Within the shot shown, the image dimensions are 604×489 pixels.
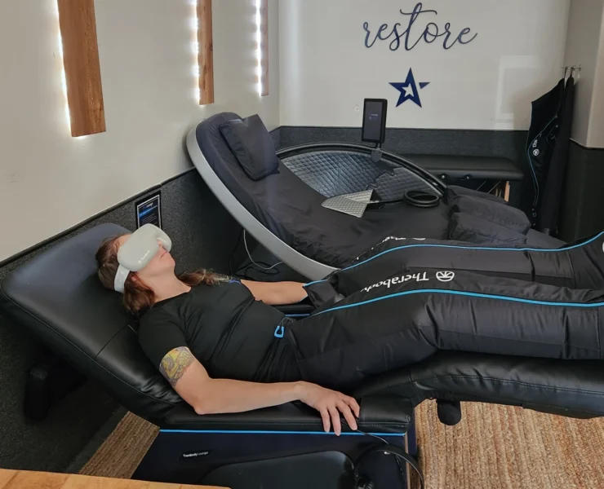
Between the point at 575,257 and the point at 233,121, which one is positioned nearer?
the point at 575,257

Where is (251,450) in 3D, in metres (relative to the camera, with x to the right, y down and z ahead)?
(-0.11, 0.45, 1.20)

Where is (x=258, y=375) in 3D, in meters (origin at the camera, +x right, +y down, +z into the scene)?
(-0.11, 0.33, 1.42)

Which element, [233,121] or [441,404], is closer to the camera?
[441,404]

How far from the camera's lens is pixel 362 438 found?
1144 mm

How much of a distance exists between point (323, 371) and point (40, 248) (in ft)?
2.64

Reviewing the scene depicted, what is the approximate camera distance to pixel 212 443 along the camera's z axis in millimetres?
1203

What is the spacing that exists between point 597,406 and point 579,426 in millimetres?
988

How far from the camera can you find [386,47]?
3.97 meters

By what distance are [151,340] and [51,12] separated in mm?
895

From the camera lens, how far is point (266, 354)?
146 centimetres

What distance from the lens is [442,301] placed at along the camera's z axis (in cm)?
112

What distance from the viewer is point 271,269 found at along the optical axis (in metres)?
3.27

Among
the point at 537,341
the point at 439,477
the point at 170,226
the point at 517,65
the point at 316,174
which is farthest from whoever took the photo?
the point at 517,65

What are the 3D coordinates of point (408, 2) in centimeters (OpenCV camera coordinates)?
(74, -169, 386)

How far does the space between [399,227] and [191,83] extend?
3.75ft

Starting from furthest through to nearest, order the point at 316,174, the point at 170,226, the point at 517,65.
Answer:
the point at 517,65, the point at 316,174, the point at 170,226

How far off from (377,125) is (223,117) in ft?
3.49

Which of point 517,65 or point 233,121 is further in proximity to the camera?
point 517,65

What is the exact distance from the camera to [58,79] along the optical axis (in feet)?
4.90

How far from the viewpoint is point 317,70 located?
13.4 ft

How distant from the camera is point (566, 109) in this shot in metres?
3.48

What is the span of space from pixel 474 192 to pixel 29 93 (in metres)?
2.14
